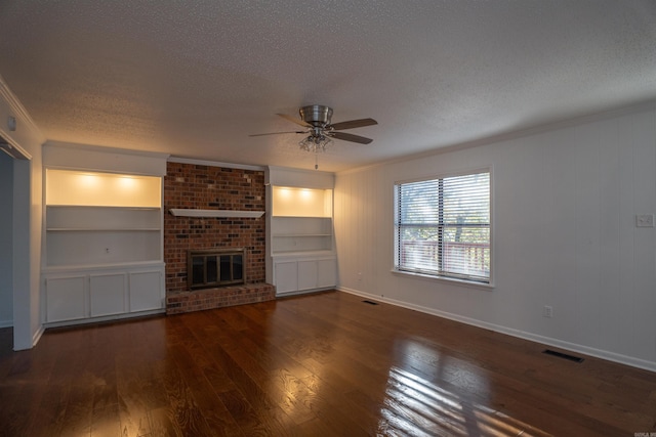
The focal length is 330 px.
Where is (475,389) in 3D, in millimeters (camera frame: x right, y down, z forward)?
(1193, 1389, 2705)

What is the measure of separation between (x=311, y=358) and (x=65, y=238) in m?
3.95

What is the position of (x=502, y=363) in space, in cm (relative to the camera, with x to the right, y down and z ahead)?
(168, 140, 320)

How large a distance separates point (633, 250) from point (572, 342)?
3.69 feet

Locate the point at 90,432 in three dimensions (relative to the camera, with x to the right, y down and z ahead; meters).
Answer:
(-1.53, 1.38, 2.15)

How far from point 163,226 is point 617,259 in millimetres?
5793

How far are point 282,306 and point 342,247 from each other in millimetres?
1835

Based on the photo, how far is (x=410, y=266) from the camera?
5.40m

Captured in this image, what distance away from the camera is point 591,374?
298 cm

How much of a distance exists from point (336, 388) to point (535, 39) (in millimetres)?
2825

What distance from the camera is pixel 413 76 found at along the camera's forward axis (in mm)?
2463

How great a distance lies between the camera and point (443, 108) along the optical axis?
316 centimetres

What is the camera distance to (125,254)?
511 cm

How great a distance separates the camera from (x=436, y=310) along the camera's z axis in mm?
4910

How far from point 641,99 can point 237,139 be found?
4150mm

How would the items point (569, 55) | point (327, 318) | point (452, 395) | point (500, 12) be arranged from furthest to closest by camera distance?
point (327, 318)
point (452, 395)
point (569, 55)
point (500, 12)

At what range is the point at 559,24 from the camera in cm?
184

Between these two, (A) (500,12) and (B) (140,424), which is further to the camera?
(B) (140,424)

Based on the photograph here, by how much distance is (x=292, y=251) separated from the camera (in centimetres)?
676

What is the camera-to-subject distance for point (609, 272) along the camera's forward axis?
10.9ft

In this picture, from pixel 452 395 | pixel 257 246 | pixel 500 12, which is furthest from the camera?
pixel 257 246

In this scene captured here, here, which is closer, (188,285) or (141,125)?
(141,125)

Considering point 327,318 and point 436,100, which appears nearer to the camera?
point 436,100
